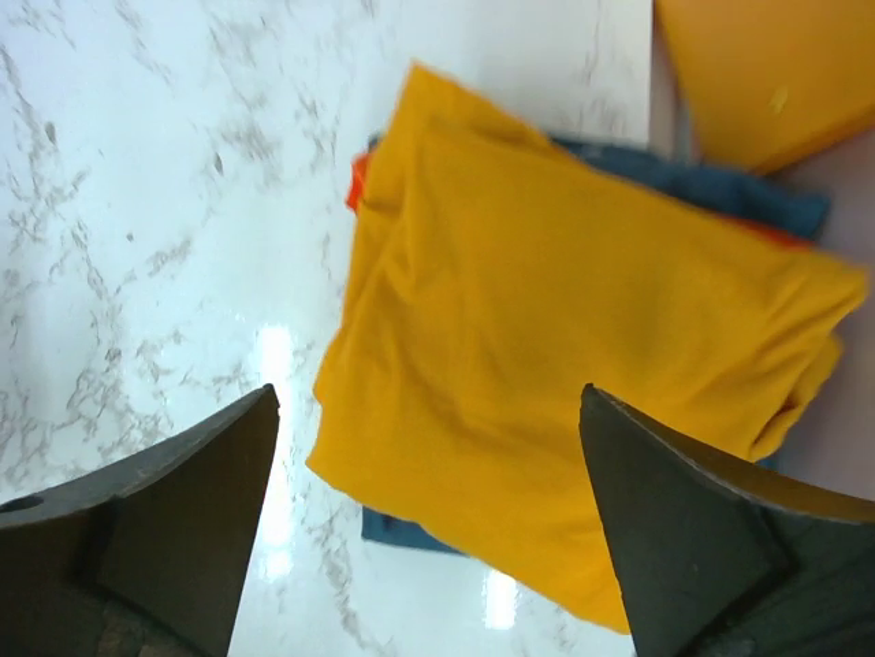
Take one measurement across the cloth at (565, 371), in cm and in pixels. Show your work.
True size ≈ 19.6 cm
Opposite edges: (351, 273), (754, 459)
Size in the image = √((754 - 351)² + (459 - 273)²) = 444 px
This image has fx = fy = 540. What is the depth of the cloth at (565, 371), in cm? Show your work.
Depth = focal length · true size / size in the image = 540 · 19.6 / 444 = 23.8 cm
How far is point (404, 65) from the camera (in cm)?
33.9
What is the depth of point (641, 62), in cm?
32.0
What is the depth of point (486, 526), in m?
0.249
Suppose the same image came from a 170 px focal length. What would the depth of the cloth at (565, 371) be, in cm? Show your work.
Depth = focal length · true size / size in the image = 170 · 19.6 / 444 = 7.5 cm
